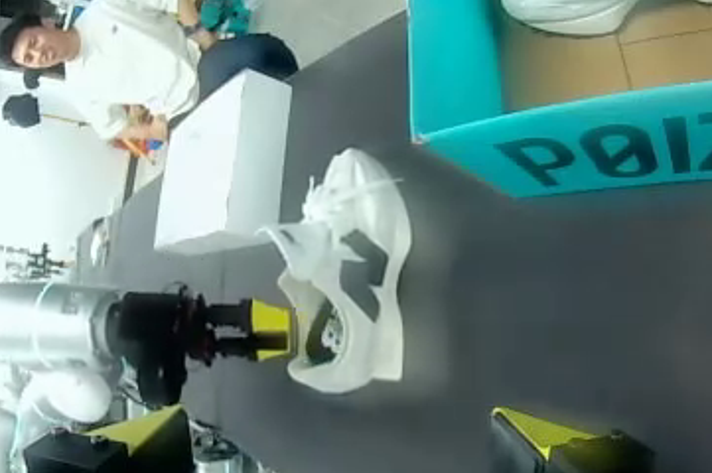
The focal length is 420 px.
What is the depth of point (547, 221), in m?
0.354
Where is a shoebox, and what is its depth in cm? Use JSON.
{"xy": [501, 121], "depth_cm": 22.8}
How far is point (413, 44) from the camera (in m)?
0.287
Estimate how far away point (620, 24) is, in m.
0.286
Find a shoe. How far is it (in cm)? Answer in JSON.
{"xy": [348, 249], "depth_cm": 44.7}
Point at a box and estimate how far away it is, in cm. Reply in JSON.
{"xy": [225, 156], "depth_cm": 65.0}
